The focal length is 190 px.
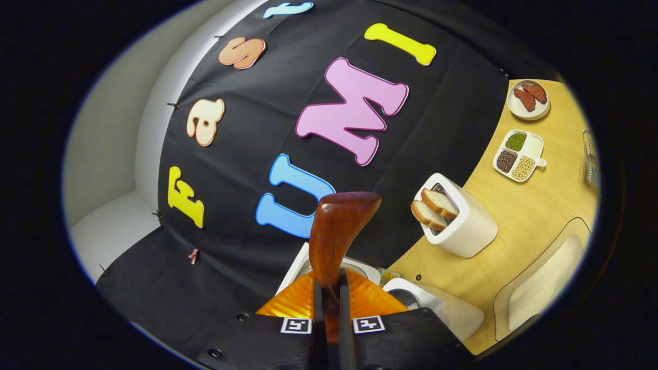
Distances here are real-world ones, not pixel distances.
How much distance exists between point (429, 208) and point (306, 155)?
1.461 feet

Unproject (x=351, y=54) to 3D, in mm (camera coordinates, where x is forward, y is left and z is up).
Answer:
(479, -82, 534)

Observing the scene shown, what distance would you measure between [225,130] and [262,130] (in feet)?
0.609

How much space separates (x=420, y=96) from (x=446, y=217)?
46.9 centimetres

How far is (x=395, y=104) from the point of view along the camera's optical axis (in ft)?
1.730

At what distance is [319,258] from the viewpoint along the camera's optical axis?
9.3cm

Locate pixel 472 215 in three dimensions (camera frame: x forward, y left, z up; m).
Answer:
(0.272, -0.289, -0.068)

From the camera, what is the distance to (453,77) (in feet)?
1.441

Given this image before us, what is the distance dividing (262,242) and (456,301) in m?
0.782

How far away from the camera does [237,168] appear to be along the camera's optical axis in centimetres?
68.8

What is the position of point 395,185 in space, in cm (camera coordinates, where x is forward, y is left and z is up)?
(62.3, -24.1, 0.0)

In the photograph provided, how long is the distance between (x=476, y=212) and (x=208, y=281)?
4.161 ft

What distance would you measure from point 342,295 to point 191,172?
0.956 metres

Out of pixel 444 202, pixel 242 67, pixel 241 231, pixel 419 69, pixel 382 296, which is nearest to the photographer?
pixel 382 296

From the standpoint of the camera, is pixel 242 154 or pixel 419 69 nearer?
pixel 419 69

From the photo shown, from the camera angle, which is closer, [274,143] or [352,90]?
[352,90]

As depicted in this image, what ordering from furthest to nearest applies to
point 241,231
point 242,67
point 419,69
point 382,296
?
point 241,231, point 242,67, point 419,69, point 382,296

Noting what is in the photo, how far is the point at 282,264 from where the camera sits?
75.5 centimetres

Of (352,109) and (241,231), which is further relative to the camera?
(241,231)

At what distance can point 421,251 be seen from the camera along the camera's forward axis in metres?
0.560

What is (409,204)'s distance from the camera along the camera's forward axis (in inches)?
25.14

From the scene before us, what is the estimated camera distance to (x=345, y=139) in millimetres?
596

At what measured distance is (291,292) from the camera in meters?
0.090
